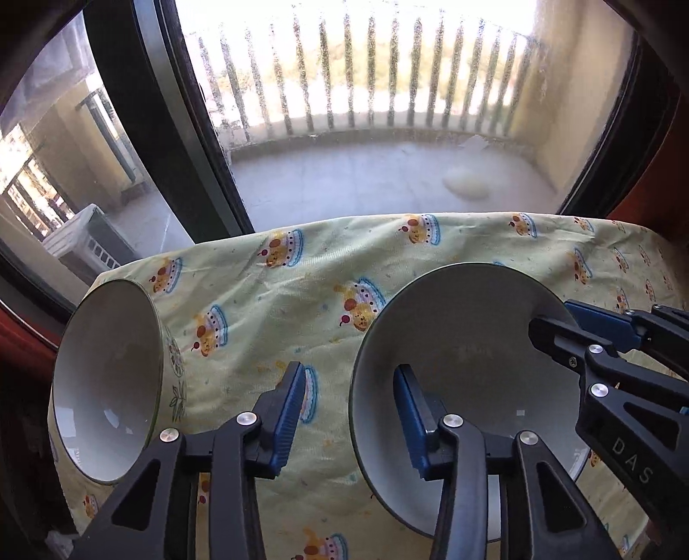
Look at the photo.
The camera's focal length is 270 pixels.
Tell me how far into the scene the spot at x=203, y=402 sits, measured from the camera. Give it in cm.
Its depth is about 15.4 cm.

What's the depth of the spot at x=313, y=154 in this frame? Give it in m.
I'd estimate 0.369 m.

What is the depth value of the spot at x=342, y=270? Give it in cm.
The camera is 19.4 cm from the spot at x=342, y=270.

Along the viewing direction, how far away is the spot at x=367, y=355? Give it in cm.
The camera is 9.9 cm from the spot at x=367, y=355.

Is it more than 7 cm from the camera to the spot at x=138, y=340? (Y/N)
Y.

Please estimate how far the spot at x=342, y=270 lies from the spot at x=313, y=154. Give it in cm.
Just about 27.6 cm.

